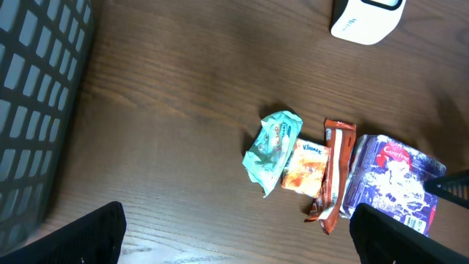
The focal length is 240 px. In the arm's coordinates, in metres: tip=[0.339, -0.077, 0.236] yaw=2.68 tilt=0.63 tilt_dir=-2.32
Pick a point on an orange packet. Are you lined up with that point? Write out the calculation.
Orange packet: pixel (341, 131)
Spot straight below the gripper: (200, 181)
Gap right in the image ≈ 0.205 m
Gap up in the image ≈ 0.074 m
Image right, in the arm's axes = (cos(yaw), sin(yaw)) = (cos(2.68), sin(2.68)) = (-0.895, 0.445)
Image up, in the arm's axes = (-sin(yaw), cos(yaw)) = (-0.445, -0.895)
Move = gap right × image right + gap up × image up = 0.205 × (-0.895, 0.445) + 0.074 × (-0.445, -0.895) = (-0.216, 0.025) m
New position = tip + move = (0.339, -0.077) + (-0.216, 0.025) = (0.123, -0.052) m
Distance to move = √((-0.216)² + 0.025²) = 0.217 m
Lined up (within 0.02 m)? 0.217 ≥ 0.02, so no
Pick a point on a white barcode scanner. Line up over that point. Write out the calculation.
White barcode scanner: pixel (365, 18)
Spot straight below the gripper: (200, 181)
Gap right in the image ≈ 0.227 m
Gap up in the image ≈ 0.236 m
Image right, in the arm's axes = (cos(yaw), sin(yaw)) = (cos(2.68), sin(2.68)) = (-0.895, 0.445)
Image up, in the arm's axes = (-sin(yaw), cos(yaw)) = (-0.445, -0.895)
Move = gap right × image right + gap up × image up = 0.227 × (-0.895, 0.445) + 0.236 × (-0.445, -0.895) = (-0.308, -0.110) m
New position = tip + move = (0.339, -0.077) + (-0.308, -0.110) = (0.031, -0.187) m
Distance to move = √((-0.308)² + (-0.110)²) = 0.327 m
Lined up before moving (within 0.02 m)? 0.327 ≥ 0.02, so no
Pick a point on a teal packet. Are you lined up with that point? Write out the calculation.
Teal packet: pixel (266, 157)
Spot straight below the gripper: (200, 181)
Gap right in the image ≈ 0.083 m
Gap up in the image ≈ 0.033 m
Image right, in the arm's axes = (cos(yaw), sin(yaw)) = (cos(2.68), sin(2.68)) = (-0.895, 0.445)
Image up, in the arm's axes = (-sin(yaw), cos(yaw)) = (-0.445, -0.895)
Move = gap right × image right + gap up × image up = 0.083 × (-0.895, 0.445) + 0.033 × (-0.445, -0.895) = (-0.089, 0.007) m
New position = tip + move = (0.339, -0.077) + (-0.089, 0.007) = (0.250, -0.070) m
Distance to move = √((-0.089)² + 0.007²) = 0.089 m
Lined up (within 0.02 m)? 0.089 ≥ 0.02, so no
